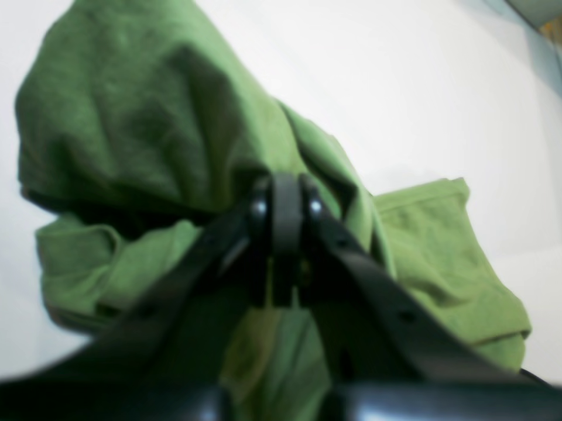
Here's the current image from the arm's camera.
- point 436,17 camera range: 0.404 meters.
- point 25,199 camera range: 0.150 meters.
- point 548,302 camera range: 0.355 meters.
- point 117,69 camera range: 0.114 meters.
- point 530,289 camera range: 0.343 meters.
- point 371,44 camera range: 0.323 meters.
